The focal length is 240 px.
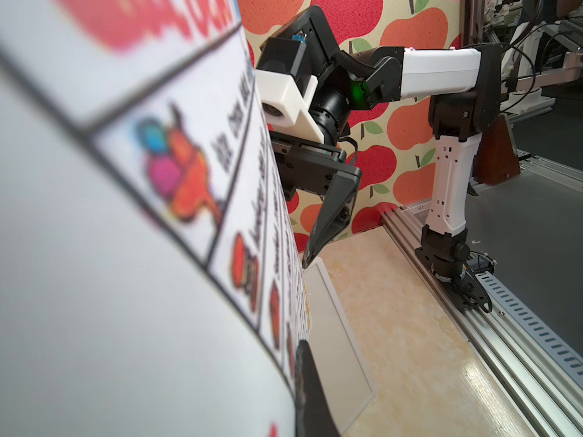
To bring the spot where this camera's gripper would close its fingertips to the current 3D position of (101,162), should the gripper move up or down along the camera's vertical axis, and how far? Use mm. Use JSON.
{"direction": "up", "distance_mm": 57}

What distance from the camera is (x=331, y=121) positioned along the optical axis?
0.241m

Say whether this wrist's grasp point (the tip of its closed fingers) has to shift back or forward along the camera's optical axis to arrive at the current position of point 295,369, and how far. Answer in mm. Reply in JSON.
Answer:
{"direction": "back", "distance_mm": 18}

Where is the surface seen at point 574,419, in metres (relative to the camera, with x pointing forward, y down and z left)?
(0.367, 0.284, -0.428)

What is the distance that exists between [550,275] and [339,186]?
2.134 feet

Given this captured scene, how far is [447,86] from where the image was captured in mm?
327

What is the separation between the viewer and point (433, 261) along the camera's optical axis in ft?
1.950

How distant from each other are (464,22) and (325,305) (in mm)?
753

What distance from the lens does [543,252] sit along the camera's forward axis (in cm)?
58.2

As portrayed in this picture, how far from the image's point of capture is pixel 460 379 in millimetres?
447

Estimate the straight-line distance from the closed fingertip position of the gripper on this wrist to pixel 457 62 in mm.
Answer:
402

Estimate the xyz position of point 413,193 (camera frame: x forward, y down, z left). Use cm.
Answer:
(86.1, -8.5, -43.5)

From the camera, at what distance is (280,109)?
165 millimetres

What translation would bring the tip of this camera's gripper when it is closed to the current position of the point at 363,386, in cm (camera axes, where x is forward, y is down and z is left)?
(37.4, 25.1, -13.6)

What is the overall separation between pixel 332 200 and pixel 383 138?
64.6 cm

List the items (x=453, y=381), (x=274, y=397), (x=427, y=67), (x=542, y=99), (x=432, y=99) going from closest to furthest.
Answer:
(x=274, y=397) < (x=427, y=67) < (x=432, y=99) < (x=453, y=381) < (x=542, y=99)

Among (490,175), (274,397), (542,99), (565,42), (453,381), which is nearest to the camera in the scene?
(274,397)

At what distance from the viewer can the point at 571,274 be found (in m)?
0.524

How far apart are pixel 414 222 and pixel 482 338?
0.374 metres

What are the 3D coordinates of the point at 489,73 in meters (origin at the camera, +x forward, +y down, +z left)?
(0.351, -0.200, -0.292)

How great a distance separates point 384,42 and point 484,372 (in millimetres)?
730

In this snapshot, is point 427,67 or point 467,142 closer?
point 427,67

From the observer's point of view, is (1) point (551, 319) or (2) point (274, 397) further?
(1) point (551, 319)

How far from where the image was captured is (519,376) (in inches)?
16.73

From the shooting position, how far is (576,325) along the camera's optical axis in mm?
453

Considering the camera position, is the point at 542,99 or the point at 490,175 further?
the point at 542,99

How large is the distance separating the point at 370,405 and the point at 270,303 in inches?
20.40
